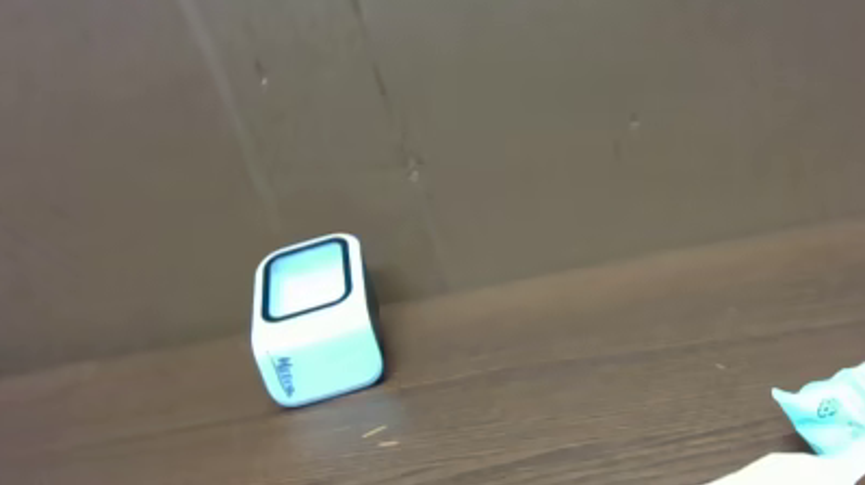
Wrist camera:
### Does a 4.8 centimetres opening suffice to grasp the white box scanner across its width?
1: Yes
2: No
2

